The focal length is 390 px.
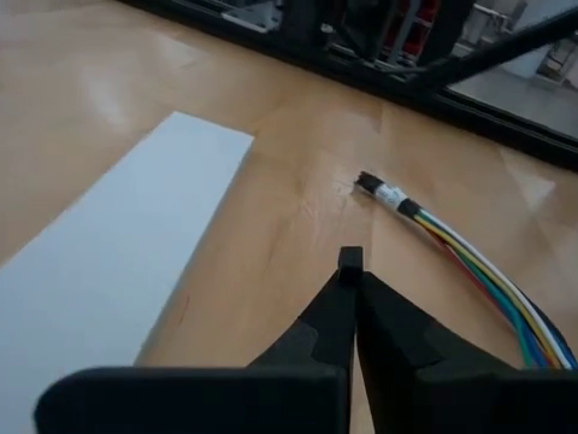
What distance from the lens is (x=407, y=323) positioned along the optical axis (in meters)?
0.072

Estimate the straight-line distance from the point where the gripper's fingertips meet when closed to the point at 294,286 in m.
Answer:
0.060

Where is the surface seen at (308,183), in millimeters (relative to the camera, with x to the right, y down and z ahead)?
(12, -20, 235)

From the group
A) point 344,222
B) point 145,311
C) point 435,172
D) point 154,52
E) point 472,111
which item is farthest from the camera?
point 472,111

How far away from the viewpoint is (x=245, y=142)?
238 mm

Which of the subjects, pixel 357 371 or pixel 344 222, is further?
pixel 344 222

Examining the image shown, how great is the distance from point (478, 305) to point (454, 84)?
11.39 inches

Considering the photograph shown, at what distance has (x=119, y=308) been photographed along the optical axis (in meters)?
0.132

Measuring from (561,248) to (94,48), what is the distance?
0.374 metres

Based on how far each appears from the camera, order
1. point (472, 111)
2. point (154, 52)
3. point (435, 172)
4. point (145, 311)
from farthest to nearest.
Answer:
point (472, 111), point (154, 52), point (435, 172), point (145, 311)

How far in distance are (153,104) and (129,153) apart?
75 millimetres

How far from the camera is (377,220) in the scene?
0.732 ft

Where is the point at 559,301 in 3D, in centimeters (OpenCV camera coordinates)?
(15.2, 4.8, 20.6)

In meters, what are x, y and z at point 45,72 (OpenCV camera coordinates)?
(-0.153, -0.091, 0.257)

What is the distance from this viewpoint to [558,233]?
0.897 ft

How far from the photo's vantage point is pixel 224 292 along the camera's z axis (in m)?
0.154

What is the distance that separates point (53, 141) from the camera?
0.202m

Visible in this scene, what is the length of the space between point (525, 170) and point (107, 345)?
1.259ft

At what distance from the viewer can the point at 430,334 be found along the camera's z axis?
0.067 meters

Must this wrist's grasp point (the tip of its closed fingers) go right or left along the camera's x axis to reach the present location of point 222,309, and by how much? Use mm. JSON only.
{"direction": "left", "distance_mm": 43}

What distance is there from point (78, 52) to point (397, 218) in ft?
0.851

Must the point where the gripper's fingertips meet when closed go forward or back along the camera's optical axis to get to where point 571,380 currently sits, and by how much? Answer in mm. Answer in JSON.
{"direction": "back", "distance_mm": 76}

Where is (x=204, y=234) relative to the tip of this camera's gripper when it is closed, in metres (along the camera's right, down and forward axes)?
(-0.055, -0.012, 0.064)

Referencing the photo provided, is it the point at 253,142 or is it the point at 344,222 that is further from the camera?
the point at 253,142

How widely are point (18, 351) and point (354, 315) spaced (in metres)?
0.096

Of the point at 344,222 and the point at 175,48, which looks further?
the point at 175,48

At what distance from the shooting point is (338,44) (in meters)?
0.436
